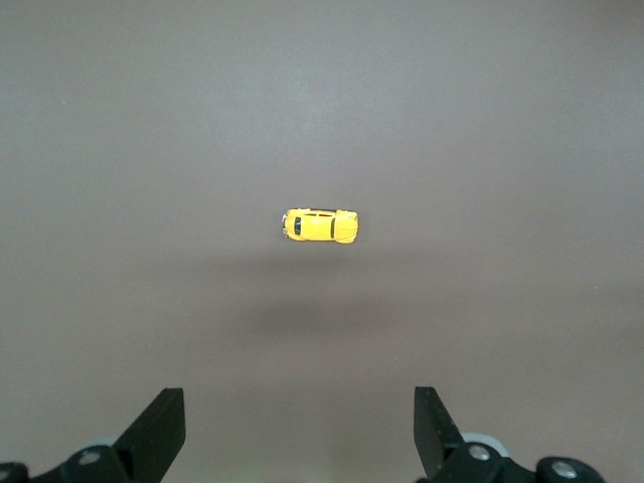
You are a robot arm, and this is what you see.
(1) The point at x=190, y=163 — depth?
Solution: Approx. 560 mm.
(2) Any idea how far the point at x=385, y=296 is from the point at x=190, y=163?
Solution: Approx. 353 mm.
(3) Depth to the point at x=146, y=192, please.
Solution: Approx. 566 mm.
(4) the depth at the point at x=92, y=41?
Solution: Approx. 524 mm.
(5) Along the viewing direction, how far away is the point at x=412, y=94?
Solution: Approx. 553 mm.
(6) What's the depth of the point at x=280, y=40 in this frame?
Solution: Approx. 533 mm.
